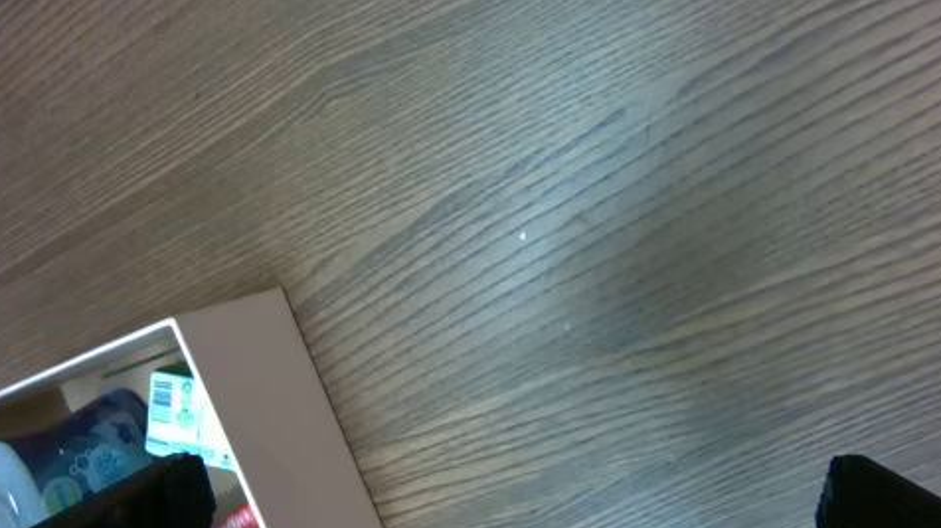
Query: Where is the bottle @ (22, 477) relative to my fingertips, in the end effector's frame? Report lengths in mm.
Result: left: 253, down: 171, forward: 179
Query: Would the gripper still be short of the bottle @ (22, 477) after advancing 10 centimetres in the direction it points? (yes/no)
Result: yes
